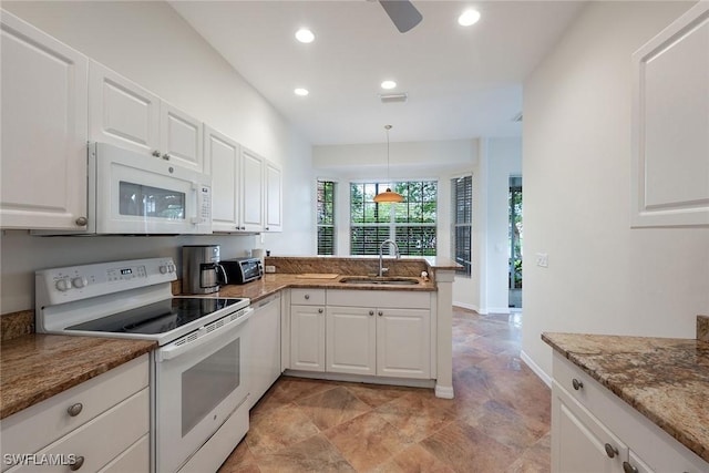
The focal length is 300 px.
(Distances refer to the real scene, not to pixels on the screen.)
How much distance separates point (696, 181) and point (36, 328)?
8.19ft

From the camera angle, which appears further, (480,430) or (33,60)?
(480,430)

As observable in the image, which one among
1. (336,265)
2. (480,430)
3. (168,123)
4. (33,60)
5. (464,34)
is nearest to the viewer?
(33,60)

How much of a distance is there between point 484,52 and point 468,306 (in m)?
4.03

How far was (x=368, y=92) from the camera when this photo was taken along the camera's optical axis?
3.45 m

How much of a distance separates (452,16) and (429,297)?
213cm

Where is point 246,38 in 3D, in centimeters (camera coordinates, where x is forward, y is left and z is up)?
(248, 89, 163)

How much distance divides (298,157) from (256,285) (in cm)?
279

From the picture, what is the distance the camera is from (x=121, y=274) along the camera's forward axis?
167cm

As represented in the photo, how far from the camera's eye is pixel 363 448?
1889mm

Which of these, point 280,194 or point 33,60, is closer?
point 33,60

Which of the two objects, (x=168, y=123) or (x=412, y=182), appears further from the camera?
(x=412, y=182)

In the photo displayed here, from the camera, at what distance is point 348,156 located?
5.51 metres

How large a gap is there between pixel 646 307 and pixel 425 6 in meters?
2.32

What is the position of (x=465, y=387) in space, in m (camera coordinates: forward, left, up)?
(2.63, -0.97, -1.31)

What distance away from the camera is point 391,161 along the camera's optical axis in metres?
5.38

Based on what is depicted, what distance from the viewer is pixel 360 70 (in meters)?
2.96

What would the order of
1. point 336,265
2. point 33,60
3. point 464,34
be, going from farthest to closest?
1. point 336,265
2. point 464,34
3. point 33,60

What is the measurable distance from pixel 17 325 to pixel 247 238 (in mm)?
2073

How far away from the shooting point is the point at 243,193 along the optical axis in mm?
2541

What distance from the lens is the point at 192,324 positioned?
1.48 m

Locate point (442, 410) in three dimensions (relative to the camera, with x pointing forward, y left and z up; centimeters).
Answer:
(229, -66, -131)

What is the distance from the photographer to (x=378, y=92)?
11.3ft
